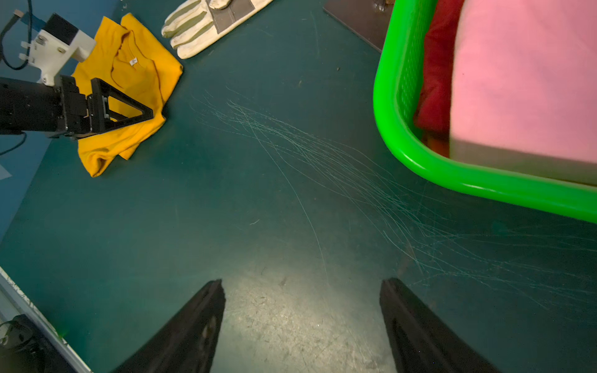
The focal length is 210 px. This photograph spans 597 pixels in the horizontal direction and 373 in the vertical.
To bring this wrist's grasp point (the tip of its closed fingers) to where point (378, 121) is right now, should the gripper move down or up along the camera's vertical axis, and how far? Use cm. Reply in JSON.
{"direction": "up", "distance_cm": 9.1}

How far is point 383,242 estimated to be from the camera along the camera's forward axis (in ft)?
0.720

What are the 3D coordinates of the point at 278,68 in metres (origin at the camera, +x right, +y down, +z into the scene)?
(-0.030, -0.158, 0.319)

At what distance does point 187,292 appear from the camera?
27.3 centimetres

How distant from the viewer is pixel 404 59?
0.554ft

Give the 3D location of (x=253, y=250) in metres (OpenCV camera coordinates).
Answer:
(-0.055, 0.082, 0.260)

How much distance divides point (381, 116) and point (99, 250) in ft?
1.488

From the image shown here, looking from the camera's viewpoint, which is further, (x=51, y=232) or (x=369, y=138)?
(x=51, y=232)

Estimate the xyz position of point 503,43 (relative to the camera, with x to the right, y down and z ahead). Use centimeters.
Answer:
(15.8, -9.7, 15.9)

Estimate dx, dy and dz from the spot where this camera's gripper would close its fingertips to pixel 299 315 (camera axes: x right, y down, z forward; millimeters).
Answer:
(2, 87, 131)

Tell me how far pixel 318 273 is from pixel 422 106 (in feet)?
0.625

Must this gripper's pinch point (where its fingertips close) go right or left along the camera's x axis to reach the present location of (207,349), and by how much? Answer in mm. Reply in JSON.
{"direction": "left", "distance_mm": 38}

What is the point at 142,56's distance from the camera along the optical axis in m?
0.411

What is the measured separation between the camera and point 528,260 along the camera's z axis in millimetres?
182

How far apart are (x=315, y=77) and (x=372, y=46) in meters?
0.084

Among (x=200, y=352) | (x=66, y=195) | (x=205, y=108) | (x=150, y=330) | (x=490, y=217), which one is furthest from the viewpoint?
(x=66, y=195)

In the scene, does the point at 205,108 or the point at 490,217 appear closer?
the point at 490,217

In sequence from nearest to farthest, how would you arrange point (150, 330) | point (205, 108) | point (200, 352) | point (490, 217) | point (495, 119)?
point (200, 352), point (495, 119), point (490, 217), point (150, 330), point (205, 108)

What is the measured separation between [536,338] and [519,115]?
168 mm

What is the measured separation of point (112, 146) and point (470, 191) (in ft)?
1.667

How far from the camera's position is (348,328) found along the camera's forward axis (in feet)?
0.690

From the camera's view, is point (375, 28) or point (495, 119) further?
point (375, 28)

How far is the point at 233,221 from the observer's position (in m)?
0.279

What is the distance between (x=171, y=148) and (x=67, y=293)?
0.905 feet

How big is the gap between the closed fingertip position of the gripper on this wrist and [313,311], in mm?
152

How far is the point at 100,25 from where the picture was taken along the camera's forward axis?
0.503 m

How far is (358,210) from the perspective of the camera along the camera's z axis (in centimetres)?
23.5
